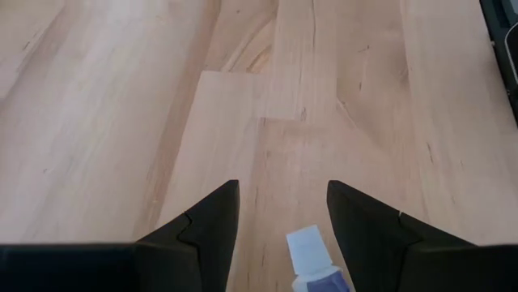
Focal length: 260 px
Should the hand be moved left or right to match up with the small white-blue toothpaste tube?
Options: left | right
right
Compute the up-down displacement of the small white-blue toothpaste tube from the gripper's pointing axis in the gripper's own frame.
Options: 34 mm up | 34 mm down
34 mm down
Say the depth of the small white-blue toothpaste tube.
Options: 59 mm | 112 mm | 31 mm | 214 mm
112 mm
